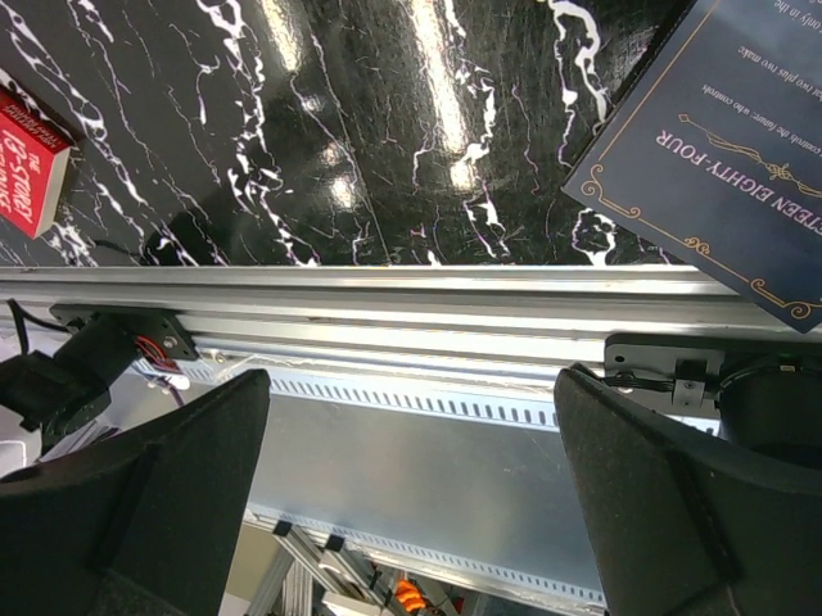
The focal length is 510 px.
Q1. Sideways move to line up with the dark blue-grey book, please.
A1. 13.1 cm to the right.

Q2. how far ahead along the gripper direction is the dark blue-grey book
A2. 11.4 cm.

